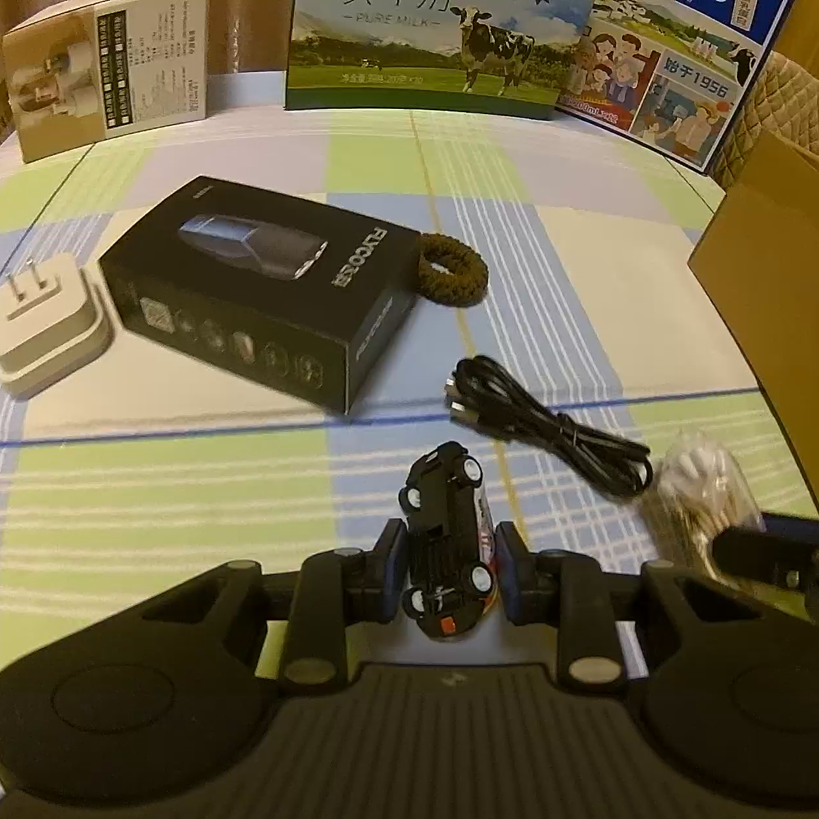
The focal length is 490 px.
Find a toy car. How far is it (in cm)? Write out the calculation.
Location: (450, 544)
Endpoints: (445, 443), (448, 637)
Size in the image = sqrt((448 - 445)**2 + (637 - 443)**2) = 194 px
Physical size ~ 6.2 cm
Distance = focal length * physical size / size in the image = 490 * 6.2 / 194 = 15.7 cm
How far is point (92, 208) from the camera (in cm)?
23.8
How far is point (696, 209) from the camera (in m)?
0.40
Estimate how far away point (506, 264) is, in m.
0.28
